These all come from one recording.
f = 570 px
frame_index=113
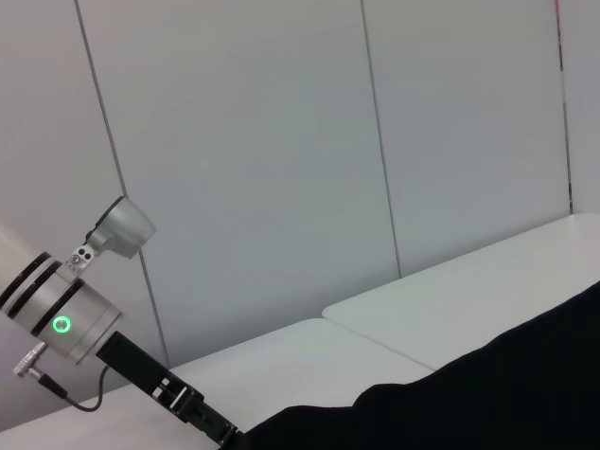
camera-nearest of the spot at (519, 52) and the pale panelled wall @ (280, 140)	The pale panelled wall @ (280, 140)
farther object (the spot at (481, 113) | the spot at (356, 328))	The spot at (481, 113)
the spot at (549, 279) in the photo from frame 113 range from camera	82.0 centimetres
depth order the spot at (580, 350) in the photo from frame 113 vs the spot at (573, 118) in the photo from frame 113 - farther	The spot at (573, 118) in the photo from frame 113
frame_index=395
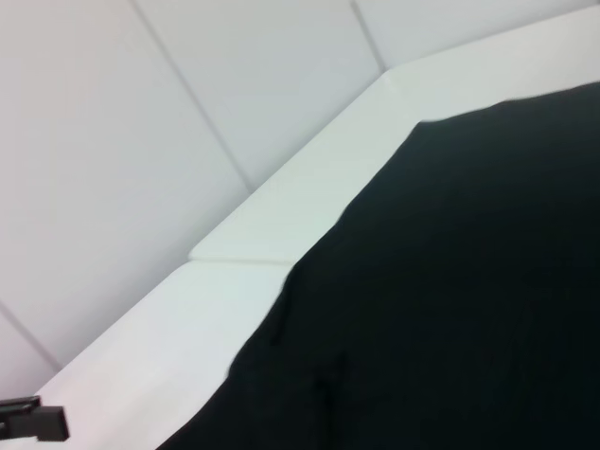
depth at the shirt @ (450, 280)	47.0 centimetres
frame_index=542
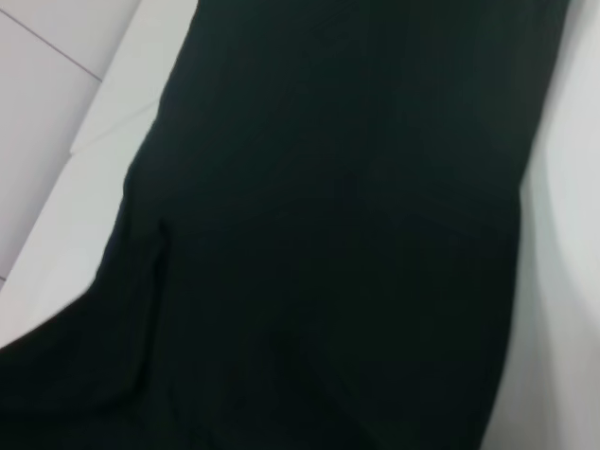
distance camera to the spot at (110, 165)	79.1 centimetres
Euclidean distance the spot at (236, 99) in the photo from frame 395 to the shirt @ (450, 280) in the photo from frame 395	58.6 centimetres
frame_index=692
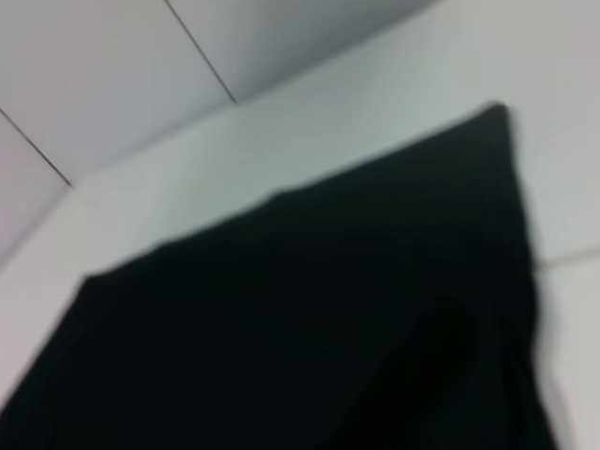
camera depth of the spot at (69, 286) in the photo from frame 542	66.9 centimetres
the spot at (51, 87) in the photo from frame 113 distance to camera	71.3 centimetres
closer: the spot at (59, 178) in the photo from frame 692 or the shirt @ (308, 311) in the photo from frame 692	The shirt @ (308, 311) in the photo from frame 692
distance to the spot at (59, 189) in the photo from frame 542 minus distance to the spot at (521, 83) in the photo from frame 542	59.3 centimetres
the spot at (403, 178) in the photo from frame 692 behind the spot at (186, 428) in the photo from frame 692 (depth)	9.8 centimetres
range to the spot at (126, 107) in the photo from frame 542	87.5 centimetres
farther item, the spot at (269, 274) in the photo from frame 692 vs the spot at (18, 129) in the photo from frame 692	The spot at (18, 129) in the photo from frame 692
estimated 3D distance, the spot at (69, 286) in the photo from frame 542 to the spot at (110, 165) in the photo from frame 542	19.6 centimetres
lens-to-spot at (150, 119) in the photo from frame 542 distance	76.2 centimetres
